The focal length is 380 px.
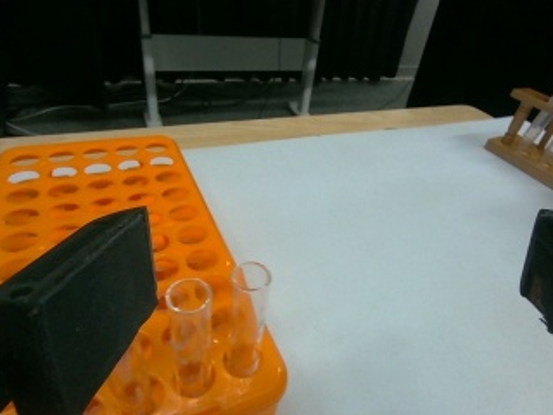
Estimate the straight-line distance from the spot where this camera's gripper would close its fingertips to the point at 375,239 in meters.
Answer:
0.225

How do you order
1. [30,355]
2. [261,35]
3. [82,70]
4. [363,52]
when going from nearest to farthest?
[30,355]
[82,70]
[261,35]
[363,52]

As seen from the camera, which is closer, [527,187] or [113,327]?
[113,327]

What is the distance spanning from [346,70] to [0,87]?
1848 mm

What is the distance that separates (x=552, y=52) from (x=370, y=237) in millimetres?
1107

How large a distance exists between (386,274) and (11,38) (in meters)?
1.864

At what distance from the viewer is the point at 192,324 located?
0.134m

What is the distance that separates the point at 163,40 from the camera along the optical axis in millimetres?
1573

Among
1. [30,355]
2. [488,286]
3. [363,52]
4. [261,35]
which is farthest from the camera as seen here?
[363,52]

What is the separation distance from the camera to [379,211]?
35.9 centimetres

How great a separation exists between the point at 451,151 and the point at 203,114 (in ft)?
5.182

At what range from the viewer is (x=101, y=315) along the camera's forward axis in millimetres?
69

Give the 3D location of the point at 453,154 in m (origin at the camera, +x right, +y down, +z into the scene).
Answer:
(0.232, -0.069, 0.475)

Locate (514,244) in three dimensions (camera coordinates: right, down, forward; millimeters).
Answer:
(226, 35, 340)

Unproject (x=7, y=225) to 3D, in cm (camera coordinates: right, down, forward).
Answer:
(-15.5, 1.1, 22.7)

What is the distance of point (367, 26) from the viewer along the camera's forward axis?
231.6 centimetres

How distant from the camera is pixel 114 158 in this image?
29.7cm

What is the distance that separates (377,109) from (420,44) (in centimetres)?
80.2

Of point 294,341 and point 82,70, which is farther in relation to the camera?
point 82,70

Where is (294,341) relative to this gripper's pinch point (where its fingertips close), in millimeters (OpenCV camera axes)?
(-6, 77, 125)

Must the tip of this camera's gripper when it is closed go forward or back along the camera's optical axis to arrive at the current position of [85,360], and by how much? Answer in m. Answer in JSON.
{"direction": "back", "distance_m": 0.048}

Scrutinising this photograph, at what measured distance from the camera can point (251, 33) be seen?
1.940m

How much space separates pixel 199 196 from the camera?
0.886ft

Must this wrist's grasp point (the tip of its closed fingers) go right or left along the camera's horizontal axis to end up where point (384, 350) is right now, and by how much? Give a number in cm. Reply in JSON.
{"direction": "right", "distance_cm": 5.3}

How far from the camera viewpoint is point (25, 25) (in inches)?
59.27

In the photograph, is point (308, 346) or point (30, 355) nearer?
point (30, 355)

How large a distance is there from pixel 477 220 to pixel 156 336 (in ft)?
1.056
